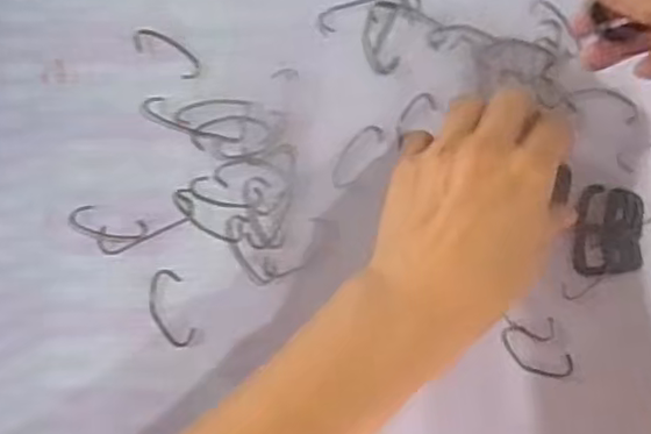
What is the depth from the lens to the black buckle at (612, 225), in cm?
37.0
